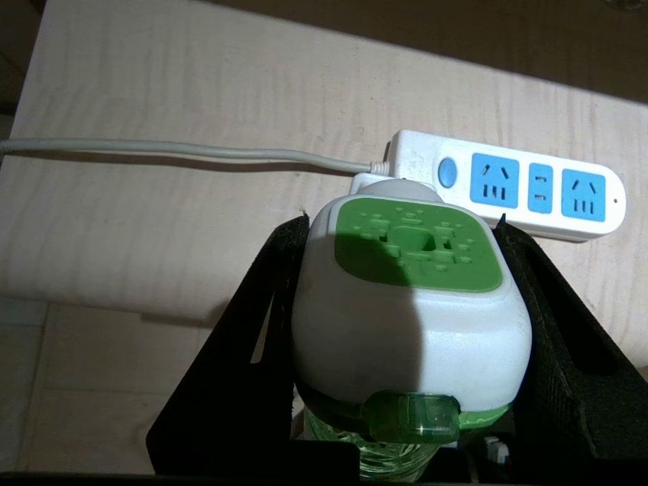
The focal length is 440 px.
What is the distance between the camera and the spot at pixel [310, 85] in centimetres? Answer in a sentence. Looking through the camera, the spot at pixel [310, 85] is about 29.6 cm away.
How far away from the viewer does the spot at pixel [431, 281] sit in centimetres? Answer in a sentence. Seen from the camera, the spot at pixel [431, 281] lies at a depth of 7.9 cm.
what depth is the spot at pixel [576, 100] at
I need it in centimetres. Answer in a sentence. The range from the camera to the spot at pixel [576, 100] is 31.8 cm.
The spot at pixel [534, 90] from the spot at pixel [431, 281], distance in centimetres? Answer in a sentence. The estimated distance from the spot at pixel [431, 281] to the spot at pixel [534, 90] is 30.2 cm.
between the spot at pixel [456, 215] and the spot at pixel [636, 77] which is further from camera
Answer in a sentence. Between the spot at pixel [456, 215] and the spot at pixel [636, 77], the one lying at greater depth is the spot at pixel [636, 77].
